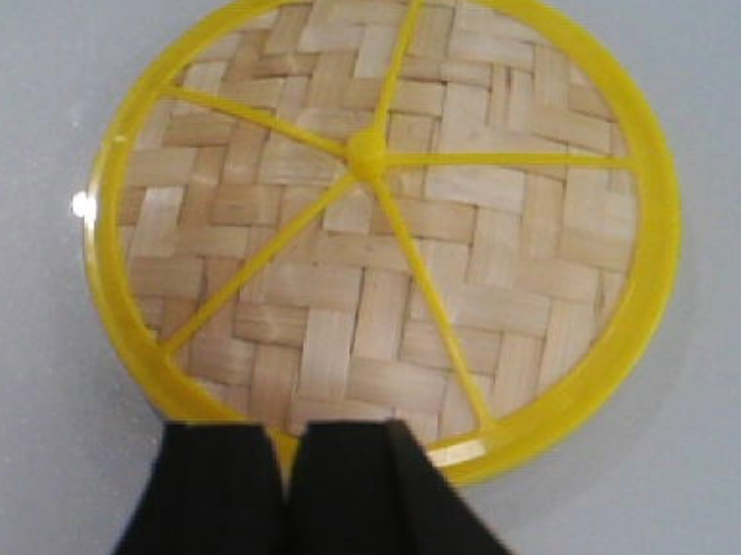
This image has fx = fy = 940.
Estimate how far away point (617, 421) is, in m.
0.329
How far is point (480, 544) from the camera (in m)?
0.092
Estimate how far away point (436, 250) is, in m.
0.324
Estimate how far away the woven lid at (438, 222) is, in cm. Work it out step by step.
True size ≈ 21.5 cm
Opposite edges: (94, 177), (675, 254)
Size in pixels = √((675 − 94)² + (254 − 177)²) = 586 px
Distance from the camera = focal length × true size / size in pixels = 940 × 21.5 / 586 = 34.5 cm
